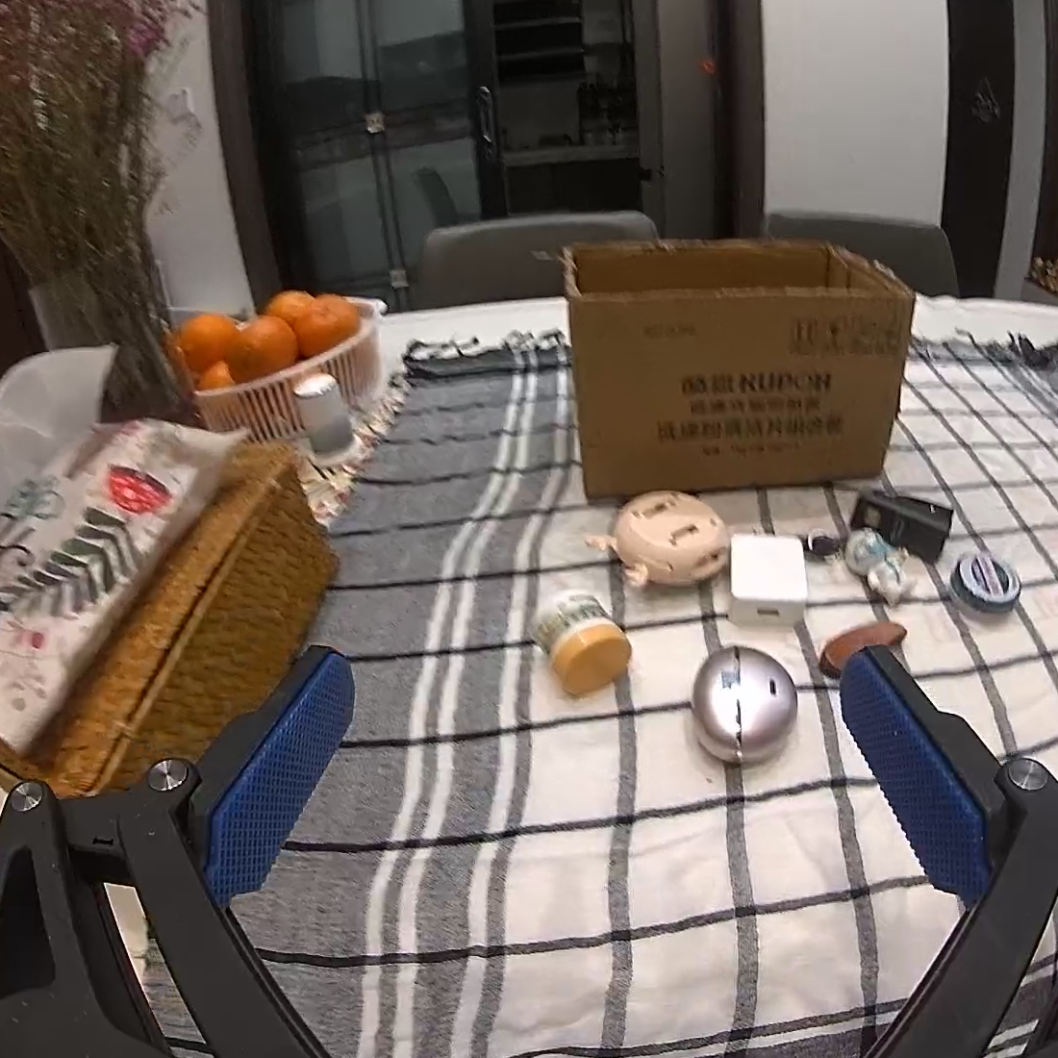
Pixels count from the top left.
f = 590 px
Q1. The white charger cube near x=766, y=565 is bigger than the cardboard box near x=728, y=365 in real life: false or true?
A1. False

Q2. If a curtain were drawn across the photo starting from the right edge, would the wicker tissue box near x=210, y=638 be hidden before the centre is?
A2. No

